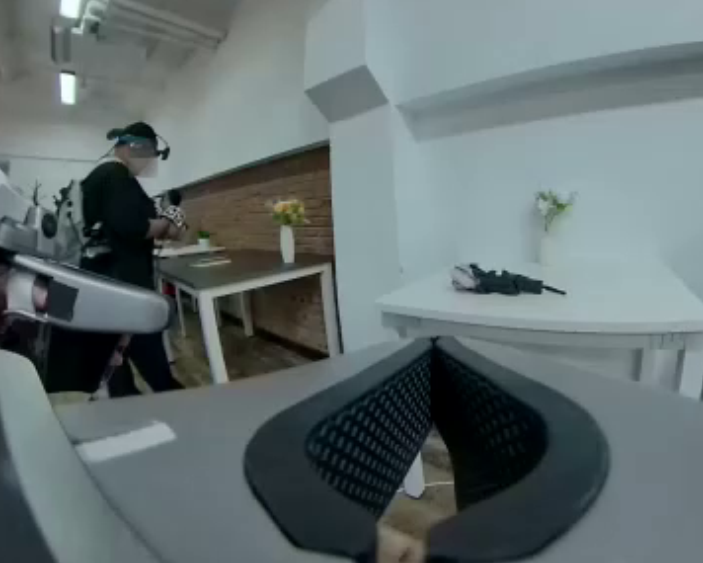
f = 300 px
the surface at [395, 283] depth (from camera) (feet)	4.3
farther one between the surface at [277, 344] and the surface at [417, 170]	surface at [277, 344]
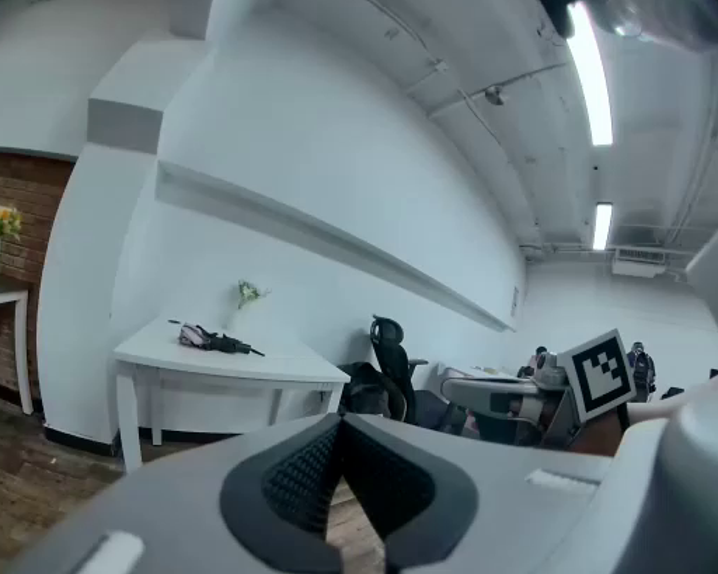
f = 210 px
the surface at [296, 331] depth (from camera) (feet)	4.2
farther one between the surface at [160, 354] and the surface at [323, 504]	surface at [160, 354]
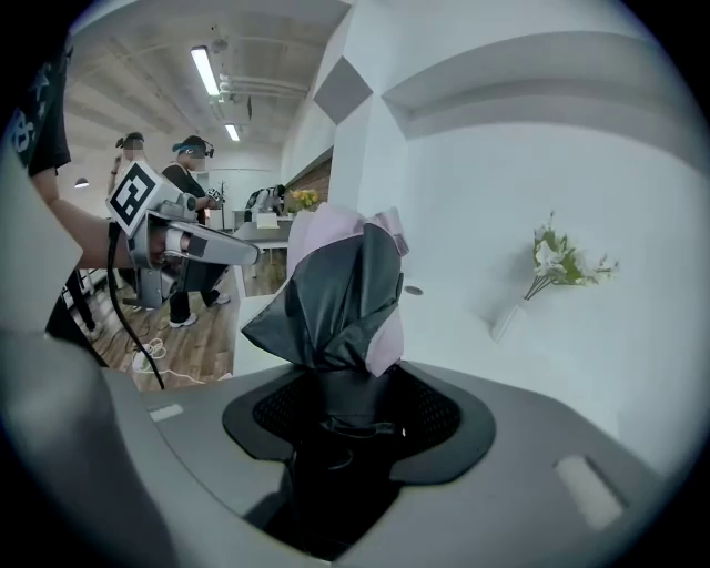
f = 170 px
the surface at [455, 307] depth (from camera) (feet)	1.6
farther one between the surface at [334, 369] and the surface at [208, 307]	surface at [208, 307]
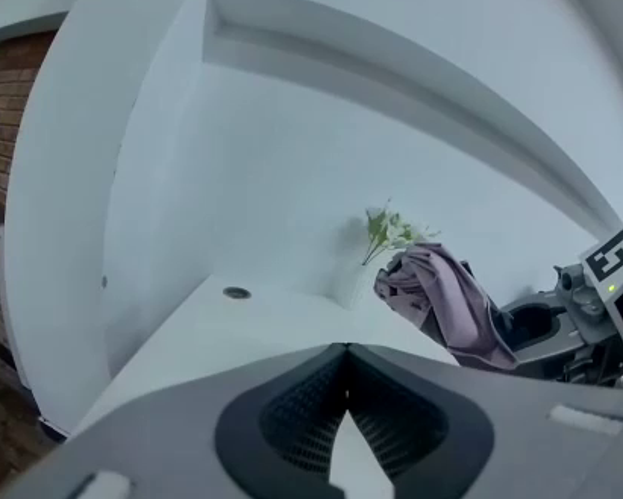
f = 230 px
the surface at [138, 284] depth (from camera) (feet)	1.8
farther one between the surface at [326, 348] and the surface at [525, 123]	surface at [525, 123]
